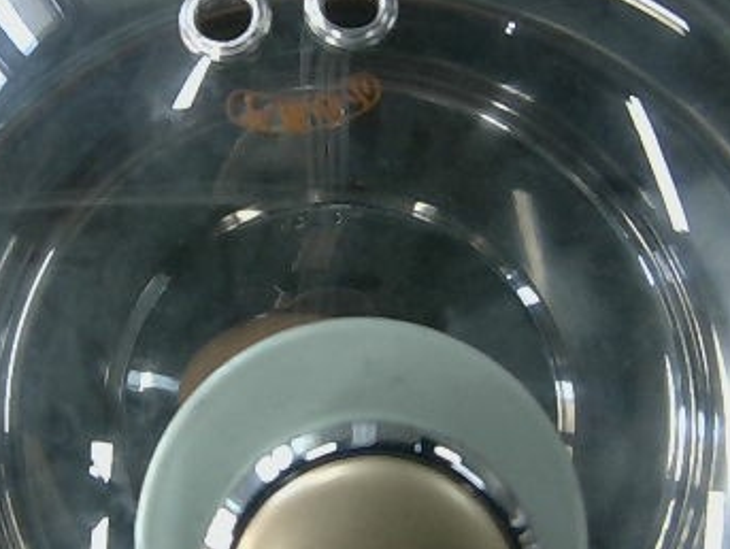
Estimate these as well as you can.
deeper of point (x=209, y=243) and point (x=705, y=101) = point (x=209, y=243)
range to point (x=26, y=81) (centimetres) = 19.2
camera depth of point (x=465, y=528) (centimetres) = 12.8
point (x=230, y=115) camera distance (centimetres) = 21.4
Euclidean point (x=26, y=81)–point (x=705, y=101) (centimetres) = 13.4
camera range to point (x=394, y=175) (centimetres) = 22.8
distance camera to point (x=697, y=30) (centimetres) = 18.9
